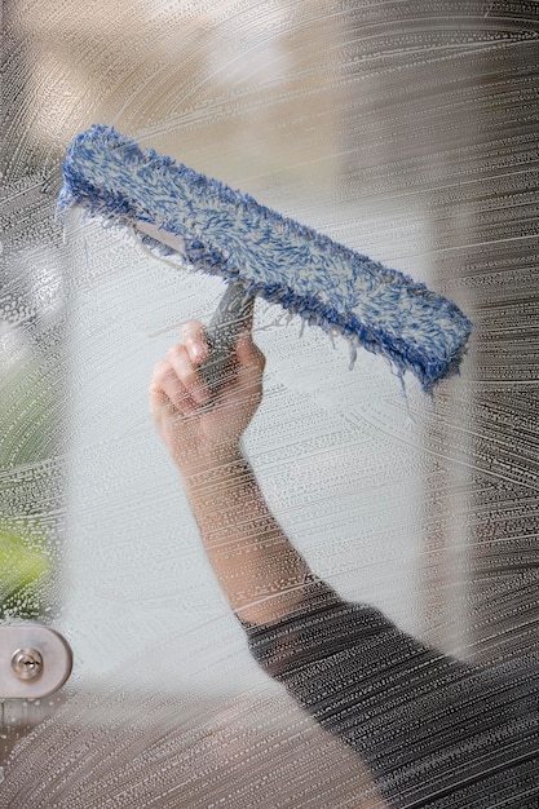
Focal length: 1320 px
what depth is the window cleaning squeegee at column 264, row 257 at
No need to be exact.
41 in
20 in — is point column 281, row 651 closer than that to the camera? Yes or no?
no
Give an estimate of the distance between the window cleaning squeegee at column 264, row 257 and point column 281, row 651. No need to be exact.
12 in
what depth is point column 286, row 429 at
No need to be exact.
41 in
